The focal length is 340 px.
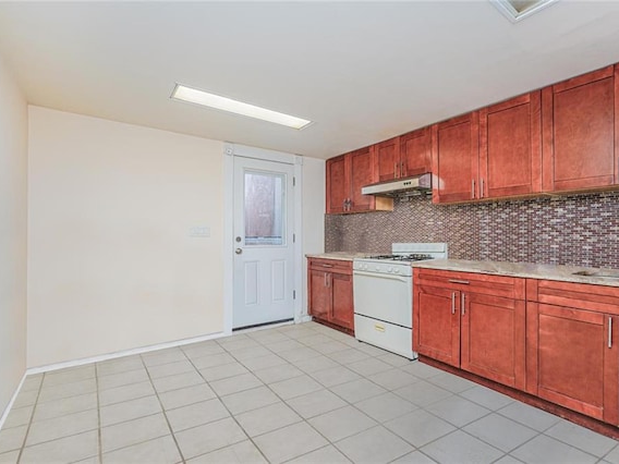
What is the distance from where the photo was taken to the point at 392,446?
1.81 metres

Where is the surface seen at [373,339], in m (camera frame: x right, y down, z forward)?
(0.65, 1.09, 3.43)

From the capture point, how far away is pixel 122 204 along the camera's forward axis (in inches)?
132

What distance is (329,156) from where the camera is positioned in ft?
15.2

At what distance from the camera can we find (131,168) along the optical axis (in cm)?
339

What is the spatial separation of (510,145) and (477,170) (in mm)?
311

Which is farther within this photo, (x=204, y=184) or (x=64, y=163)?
(x=204, y=184)

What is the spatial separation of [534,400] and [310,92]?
267 cm

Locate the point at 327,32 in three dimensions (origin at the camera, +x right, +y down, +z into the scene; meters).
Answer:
(0.10, -1.07, 1.82)

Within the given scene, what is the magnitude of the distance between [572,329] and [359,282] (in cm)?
195

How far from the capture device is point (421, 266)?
9.64 ft

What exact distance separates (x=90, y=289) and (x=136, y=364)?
0.80m

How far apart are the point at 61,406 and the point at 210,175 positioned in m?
2.42

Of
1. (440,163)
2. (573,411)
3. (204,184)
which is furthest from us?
(204,184)

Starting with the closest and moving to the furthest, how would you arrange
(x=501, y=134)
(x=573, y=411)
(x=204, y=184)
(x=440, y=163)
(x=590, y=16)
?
(x=590, y=16), (x=573, y=411), (x=501, y=134), (x=440, y=163), (x=204, y=184)

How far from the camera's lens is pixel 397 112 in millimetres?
2967

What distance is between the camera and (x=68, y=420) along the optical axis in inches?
85.4

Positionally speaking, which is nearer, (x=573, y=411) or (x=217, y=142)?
(x=573, y=411)

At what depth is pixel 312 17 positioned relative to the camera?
5.60 ft

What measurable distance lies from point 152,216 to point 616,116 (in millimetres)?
3842

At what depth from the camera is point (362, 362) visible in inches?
120

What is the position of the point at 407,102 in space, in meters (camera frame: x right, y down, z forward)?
(0.80, -1.06, 2.75)
